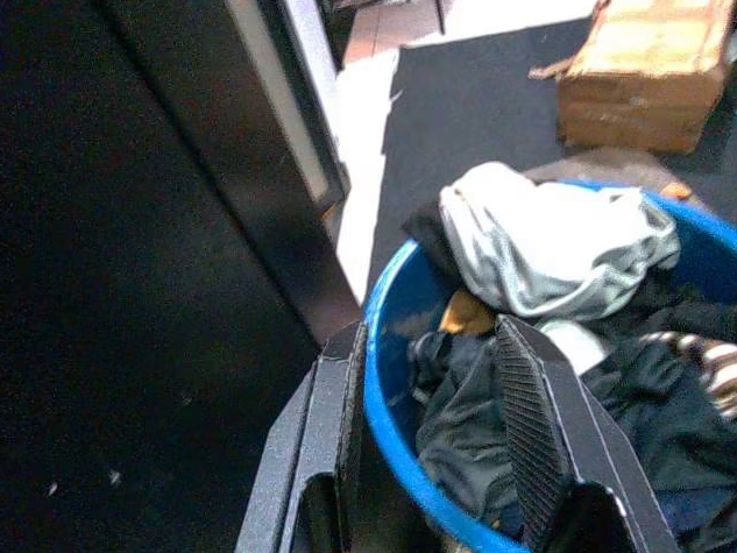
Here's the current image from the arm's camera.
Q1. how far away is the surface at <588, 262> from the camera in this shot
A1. approx. 34.1 cm

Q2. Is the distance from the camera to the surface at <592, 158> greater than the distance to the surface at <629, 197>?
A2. yes

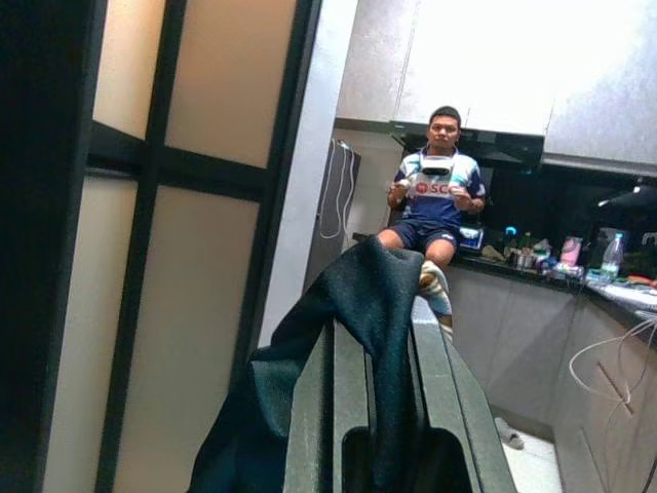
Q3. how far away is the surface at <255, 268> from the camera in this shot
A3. approx. 108.9 cm

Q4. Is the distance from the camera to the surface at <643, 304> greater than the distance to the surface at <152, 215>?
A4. yes

